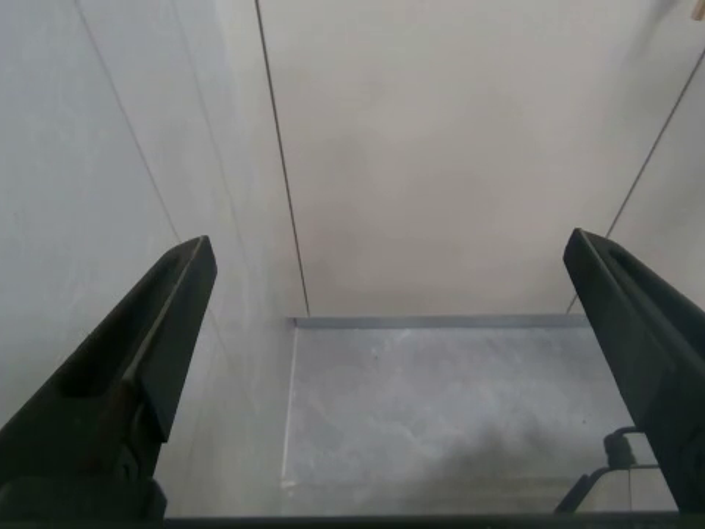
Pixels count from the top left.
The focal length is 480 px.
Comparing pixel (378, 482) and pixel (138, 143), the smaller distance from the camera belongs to pixel (138, 143).
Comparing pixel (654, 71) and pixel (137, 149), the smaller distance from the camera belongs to pixel (137, 149).
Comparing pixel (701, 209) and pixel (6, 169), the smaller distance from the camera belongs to pixel (6, 169).
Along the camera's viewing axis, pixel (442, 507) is 657 millimeters out.
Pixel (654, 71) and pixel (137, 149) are 435 millimeters apart.
